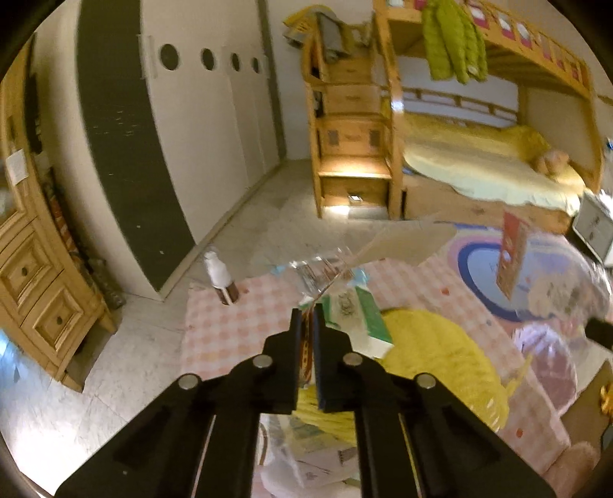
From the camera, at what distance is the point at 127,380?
2.104ft

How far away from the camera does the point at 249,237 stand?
1.342 metres

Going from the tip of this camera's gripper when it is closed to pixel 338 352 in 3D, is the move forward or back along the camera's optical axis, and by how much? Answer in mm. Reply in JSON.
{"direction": "back", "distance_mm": 50}

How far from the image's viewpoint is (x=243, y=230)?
1.402 m

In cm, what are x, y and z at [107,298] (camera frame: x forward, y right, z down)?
(90.7, -104.5, 21.0)

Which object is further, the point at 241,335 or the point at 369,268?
the point at 369,268

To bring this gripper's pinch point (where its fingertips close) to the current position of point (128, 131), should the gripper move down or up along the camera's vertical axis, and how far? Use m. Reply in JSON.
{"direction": "up", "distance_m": 0.551}

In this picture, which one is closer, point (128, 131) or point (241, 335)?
point (241, 335)

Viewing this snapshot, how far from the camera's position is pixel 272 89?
6.358ft

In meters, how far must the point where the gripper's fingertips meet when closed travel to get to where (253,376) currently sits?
0.068

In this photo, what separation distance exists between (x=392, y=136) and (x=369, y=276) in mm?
974

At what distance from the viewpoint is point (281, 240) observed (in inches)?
50.16

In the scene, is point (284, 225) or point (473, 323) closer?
point (473, 323)

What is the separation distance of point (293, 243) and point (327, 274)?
875 mm

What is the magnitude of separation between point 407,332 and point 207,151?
1409mm

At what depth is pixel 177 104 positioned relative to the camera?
34.45 inches

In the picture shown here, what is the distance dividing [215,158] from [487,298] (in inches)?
64.15

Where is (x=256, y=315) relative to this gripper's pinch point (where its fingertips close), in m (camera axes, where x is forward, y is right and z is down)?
(0.204, -0.072, 0.048)

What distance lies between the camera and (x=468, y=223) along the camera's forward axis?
116.9 cm

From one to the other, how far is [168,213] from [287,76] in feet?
6.802

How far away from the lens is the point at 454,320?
0.914ft

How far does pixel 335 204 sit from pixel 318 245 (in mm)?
421

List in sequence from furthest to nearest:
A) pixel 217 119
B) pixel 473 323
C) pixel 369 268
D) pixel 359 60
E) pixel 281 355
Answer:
pixel 359 60
pixel 217 119
pixel 369 268
pixel 473 323
pixel 281 355

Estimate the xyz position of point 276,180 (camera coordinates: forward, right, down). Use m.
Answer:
(2.047, -0.264, -0.710)

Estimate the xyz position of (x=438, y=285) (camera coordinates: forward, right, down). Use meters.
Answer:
(0.334, 0.212, 0.043)

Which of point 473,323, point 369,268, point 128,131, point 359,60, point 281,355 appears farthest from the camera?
point 359,60

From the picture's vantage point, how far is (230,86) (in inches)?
50.21
